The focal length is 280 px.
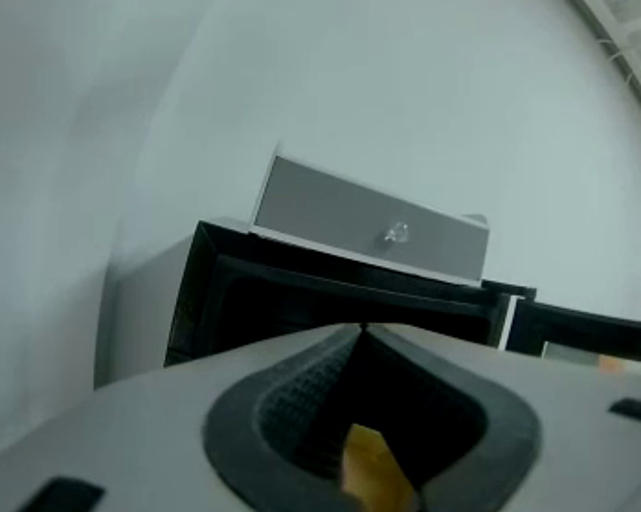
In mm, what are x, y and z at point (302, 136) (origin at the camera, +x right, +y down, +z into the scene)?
(-44, -250, 550)

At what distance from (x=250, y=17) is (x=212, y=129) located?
275 mm

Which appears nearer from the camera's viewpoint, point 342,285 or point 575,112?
point 342,285

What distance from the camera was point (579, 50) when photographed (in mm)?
810

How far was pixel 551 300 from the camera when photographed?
91.1 cm

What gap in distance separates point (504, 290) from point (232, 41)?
667mm

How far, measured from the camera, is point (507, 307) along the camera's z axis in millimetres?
312

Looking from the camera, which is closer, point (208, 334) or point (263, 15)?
point (208, 334)

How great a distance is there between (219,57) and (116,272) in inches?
18.79

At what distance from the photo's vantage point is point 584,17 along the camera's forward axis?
80.6cm

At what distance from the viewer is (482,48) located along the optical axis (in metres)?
0.642

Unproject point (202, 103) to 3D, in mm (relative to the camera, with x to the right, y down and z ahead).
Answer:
(-243, -288, 477)

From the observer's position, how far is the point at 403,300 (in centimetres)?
26.8

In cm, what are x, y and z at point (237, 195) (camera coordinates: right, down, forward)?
(-16.7, -11.6, 54.0)

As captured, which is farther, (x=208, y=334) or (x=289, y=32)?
(x=289, y=32)

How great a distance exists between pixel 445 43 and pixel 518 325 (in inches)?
31.31

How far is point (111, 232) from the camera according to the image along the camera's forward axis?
0.432 m

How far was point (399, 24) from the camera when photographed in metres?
0.556

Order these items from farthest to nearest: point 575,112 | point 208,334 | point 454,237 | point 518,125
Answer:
point 575,112, point 518,125, point 454,237, point 208,334

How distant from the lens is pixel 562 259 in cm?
90.0

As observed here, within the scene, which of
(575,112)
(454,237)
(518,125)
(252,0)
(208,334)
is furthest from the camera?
(575,112)

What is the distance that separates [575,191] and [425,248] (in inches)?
47.05

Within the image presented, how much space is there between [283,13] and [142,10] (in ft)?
1.011
